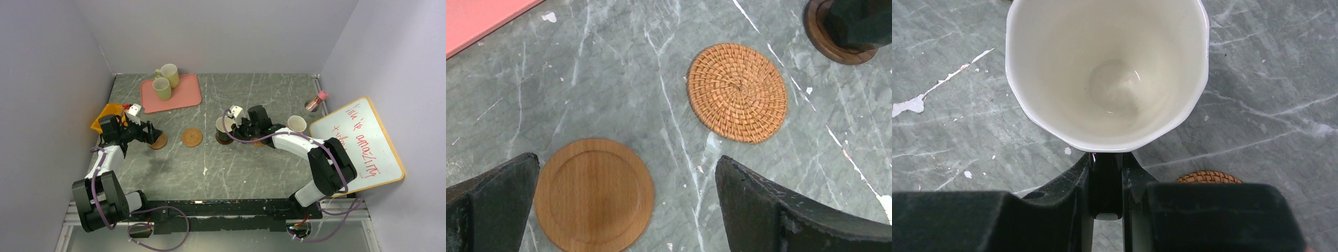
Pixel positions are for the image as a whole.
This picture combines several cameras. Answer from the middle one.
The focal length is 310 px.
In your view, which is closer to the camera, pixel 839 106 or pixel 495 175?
pixel 495 175

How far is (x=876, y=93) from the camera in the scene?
0.347 meters

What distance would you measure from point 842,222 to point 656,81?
223mm

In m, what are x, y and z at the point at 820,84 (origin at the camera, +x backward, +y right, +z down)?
(-0.331, 0.151, -0.042)

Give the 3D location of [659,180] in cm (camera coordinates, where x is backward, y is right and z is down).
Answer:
(-25.8, -0.8, 4.4)

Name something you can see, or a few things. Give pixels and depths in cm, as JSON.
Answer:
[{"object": "smooth wooden coaster", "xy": [593, 197], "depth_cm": 23.5}, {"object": "dark brown coaster", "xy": [831, 37], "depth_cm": 34.3}, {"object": "woven coaster", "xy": [737, 92], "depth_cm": 29.6}]

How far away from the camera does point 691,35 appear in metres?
0.306

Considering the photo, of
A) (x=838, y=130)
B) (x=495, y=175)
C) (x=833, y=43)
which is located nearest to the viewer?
(x=495, y=175)

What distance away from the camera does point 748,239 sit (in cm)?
10.7

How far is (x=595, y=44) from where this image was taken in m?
0.276

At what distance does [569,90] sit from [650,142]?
0.271ft

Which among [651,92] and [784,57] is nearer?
[651,92]

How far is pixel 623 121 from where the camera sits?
0.264 metres

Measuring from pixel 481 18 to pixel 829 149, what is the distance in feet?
1.112

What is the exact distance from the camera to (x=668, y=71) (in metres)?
0.289

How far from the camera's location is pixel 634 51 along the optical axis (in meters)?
0.285

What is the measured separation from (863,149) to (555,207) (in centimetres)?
29.1

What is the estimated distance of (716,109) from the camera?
286mm
